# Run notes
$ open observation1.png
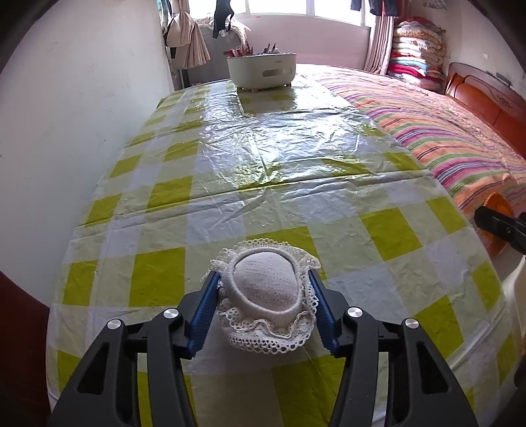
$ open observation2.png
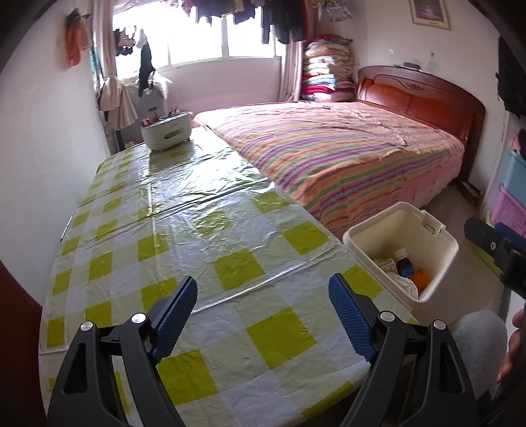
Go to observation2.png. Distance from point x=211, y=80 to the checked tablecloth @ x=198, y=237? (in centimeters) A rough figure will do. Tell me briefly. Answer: Straight-line distance, the checked tablecloth @ x=198, y=237 to point x=211, y=80: 272 cm.
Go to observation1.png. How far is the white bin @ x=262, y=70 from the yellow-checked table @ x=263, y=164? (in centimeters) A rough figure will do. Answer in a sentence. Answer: Measured in 3D, the distance from the white bin @ x=262, y=70 to the yellow-checked table @ x=263, y=164 is 41 cm.
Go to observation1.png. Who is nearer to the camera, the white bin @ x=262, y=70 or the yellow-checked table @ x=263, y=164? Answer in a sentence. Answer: Of the white bin @ x=262, y=70 and the yellow-checked table @ x=263, y=164, the one in front from the camera's view is the yellow-checked table.
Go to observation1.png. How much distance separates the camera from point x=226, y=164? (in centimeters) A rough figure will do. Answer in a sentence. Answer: The distance from the camera to point x=226, y=164 is 25 cm.
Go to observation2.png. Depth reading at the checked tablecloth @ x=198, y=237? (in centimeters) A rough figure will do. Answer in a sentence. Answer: Relative to the camera, the checked tablecloth @ x=198, y=237 sits at a depth of 31 cm.
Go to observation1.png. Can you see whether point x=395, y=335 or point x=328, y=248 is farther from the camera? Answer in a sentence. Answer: Between point x=395, y=335 and point x=328, y=248, the one lying at greater depth is point x=328, y=248.
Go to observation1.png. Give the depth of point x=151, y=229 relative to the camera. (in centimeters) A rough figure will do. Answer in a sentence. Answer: From where the picture was taken, point x=151, y=229 is about 19 cm away.
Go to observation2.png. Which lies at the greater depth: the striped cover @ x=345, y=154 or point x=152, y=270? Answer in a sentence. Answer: Comparing point x=152, y=270 and the striped cover @ x=345, y=154, the more distant object is the striped cover @ x=345, y=154.
